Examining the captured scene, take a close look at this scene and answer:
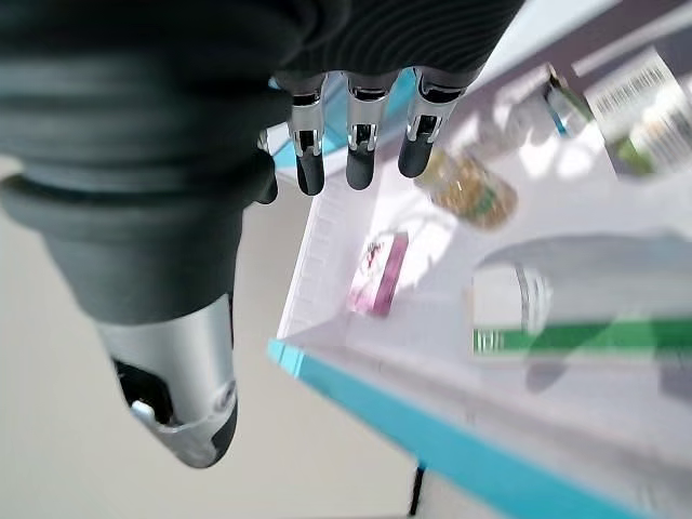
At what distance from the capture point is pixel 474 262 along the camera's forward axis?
1.147 ft

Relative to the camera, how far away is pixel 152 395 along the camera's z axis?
7.0cm

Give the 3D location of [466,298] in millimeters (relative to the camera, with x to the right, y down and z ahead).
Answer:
(130, 38, 342)

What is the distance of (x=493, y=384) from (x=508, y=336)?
4.2cm

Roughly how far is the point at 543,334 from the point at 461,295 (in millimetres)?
102

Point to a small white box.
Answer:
(639, 102)

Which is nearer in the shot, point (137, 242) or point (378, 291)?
point (137, 242)

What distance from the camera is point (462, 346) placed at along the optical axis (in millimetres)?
327

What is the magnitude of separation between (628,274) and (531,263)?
0.234 ft

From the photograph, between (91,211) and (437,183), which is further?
(437,183)

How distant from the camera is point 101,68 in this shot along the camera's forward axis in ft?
0.124

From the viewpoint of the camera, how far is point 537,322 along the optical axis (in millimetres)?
260

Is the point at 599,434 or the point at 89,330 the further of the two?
the point at 89,330

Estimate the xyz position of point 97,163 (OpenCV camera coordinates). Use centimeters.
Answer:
(-3.2, -1.3, 4.4)

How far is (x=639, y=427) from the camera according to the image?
0.631 feet

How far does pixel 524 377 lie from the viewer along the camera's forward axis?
25.8 centimetres

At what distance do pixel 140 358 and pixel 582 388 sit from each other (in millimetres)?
265

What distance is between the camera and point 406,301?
42.1 centimetres
